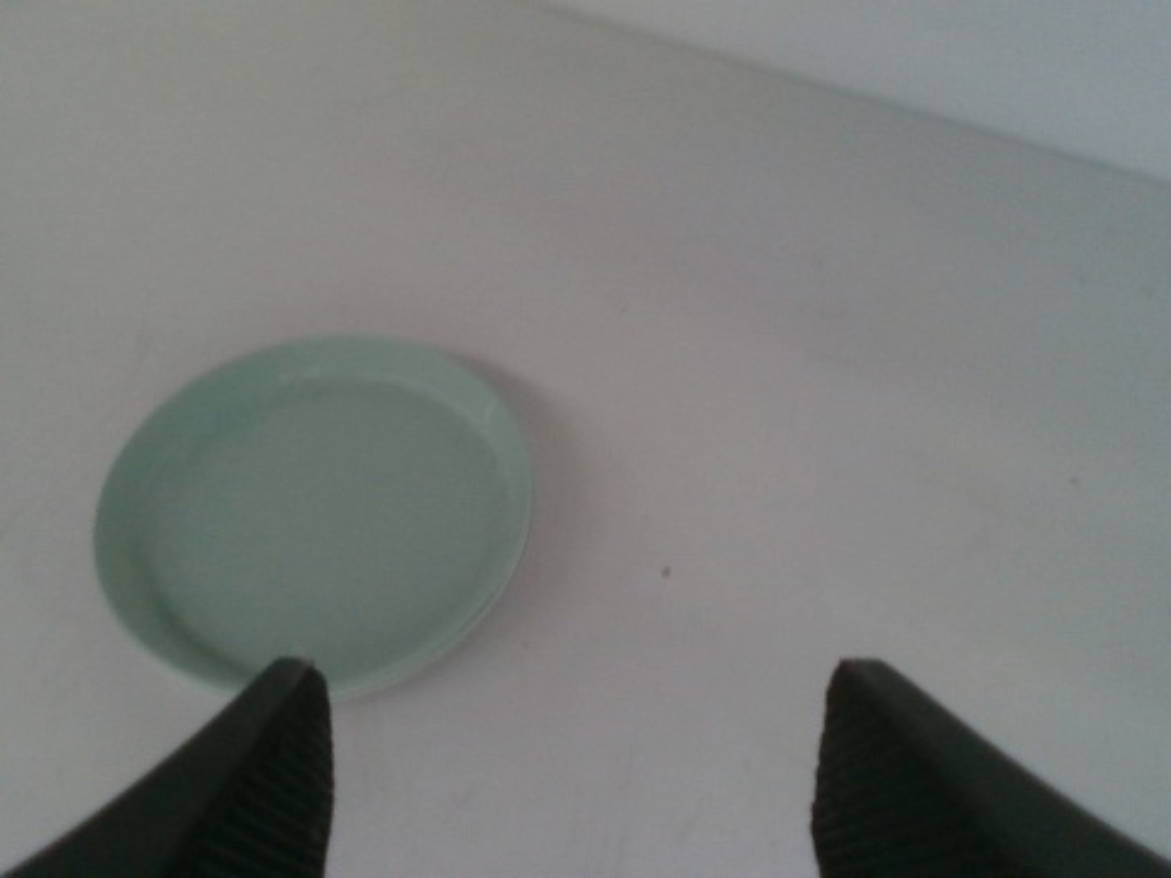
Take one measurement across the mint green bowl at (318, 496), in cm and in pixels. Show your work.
Physical size ~ 18.6 cm
Edges: (103, 494), (526, 532)
Apparent size = sqrt((526 - 103)**2 + (532 - 494)**2) = 425 px
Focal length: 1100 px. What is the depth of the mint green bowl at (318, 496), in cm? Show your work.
Depth = focal length * physical size / apparent size = 1100 * 18.6 / 425 = 48.1 cm
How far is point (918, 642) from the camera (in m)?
0.438
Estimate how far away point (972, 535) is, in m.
0.466
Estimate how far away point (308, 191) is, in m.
0.624
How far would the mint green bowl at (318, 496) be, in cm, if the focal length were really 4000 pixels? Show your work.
Depth = focal length * physical size / apparent size = 4000 * 18.6 / 425 = 175.1 cm
